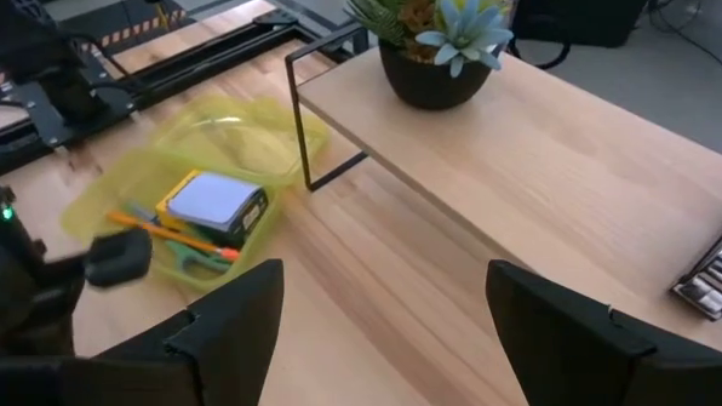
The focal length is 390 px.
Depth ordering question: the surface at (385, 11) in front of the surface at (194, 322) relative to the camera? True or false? False
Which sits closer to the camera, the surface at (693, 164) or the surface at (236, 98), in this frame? The surface at (693, 164)
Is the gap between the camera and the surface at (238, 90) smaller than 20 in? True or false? False
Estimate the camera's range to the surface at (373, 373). About 14 in
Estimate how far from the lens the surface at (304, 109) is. About 23 in
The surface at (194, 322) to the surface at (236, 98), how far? About 23 in
